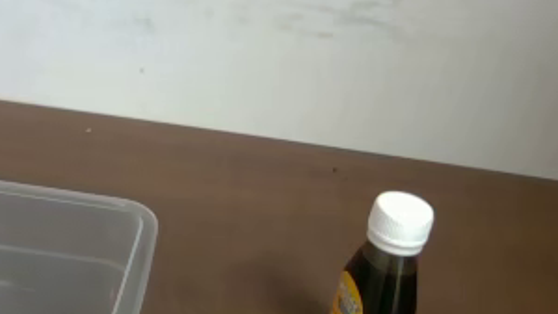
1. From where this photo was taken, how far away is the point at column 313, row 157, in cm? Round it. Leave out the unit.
62
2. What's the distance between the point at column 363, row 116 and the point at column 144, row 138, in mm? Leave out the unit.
230
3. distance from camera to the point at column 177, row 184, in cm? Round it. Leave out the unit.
52
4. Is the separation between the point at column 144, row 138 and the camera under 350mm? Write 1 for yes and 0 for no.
0
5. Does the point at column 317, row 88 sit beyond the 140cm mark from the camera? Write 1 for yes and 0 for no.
0
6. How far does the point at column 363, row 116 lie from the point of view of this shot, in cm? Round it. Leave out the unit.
65
